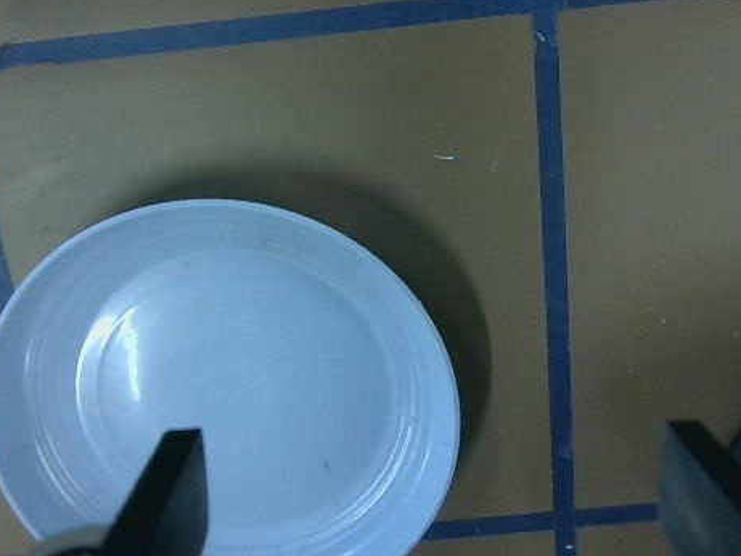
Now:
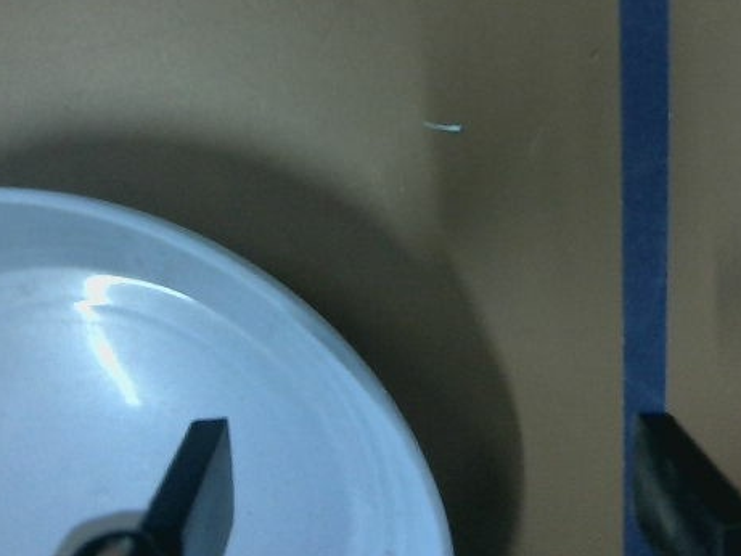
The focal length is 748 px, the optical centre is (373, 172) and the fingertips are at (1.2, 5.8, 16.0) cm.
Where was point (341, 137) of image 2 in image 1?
[387, 164]
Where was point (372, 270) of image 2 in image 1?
[404, 239]
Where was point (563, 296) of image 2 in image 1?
[511, 249]
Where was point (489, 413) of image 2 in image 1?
[471, 321]
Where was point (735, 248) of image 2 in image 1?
[600, 219]
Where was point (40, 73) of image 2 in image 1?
[211, 133]
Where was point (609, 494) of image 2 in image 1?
[540, 366]
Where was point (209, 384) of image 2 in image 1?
[306, 310]
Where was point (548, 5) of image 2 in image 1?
[499, 92]
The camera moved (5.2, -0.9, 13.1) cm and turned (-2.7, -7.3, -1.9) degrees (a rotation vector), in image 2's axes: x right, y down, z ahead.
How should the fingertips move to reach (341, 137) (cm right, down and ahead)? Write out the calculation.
In image 1: (387, 164)
Lens distortion: small
Corrected for the turn = (387, 164) rotated by (2.7, 7.3, 1.9) degrees = (484, 130)
Parallax in x = 484 − 341 = 143 px
Pixels from centre = 484 − 373 = 111 px
Depth = (focal length × move right − pixels from centre × move ahead) ÷ parallax = (748 × 5.2 − 111 × 13.1) ÷ 143 = (3889.6 − 1454.1) ÷ 143 = 2435.5 ÷ 143 = 17.0 cm
Right of the camera = (x − centre x) × depth ÷ focal length = (341 − 373) × 17.0 ÷ 748 = -0.7 cm
Down from the camera = (y − centre y) × depth ÷ focal length = (137 − 172) × 17.0 ÷ 748 = -0.8 cm
Offset = (right, down, depth) − fingertips = (-0.7, -0.8, 17.0) − (1.2, 5.8, 16.0) = (-1.9, -6.6, 1.0) cm
Between the fingers? no
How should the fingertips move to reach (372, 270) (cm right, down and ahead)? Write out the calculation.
In image 1: (404, 239)
Lens distortion: small
Corrected for the turn = (404, 239) rotated by (2.7, 7.3, 1.9) degrees = (499, 207)
Parallax in x = 499 − 372 = 127 px
Pixels from centre = 499 − 373 = 126 px
Depth = (focal length × move right − pixels from centre × move ahead) ÷ parallax = (748 × 5.2 − 126 × 13.1) ÷ 127 = (3889.6 − 1650.6) ÷ 127 = 2239 ÷ 127 = 17.6 cm
Right of the camera = (x − centre x) × depth ÷ focal length = (372 − 373) × 17.6 ÷ 748 = 0.0 cm
Down from the camera = (y − centre y) × depth ÷ focal length = (270 − 172) × 17.6 ÷ 748 = 2.3 cm
Offset = (right, down, depth) − fingertips = (0.0, 2.3, 17.6) − (1.2, 5.8, 16.0) = (-1.2, -3.5, 1.6) cm
Between the fingers? no
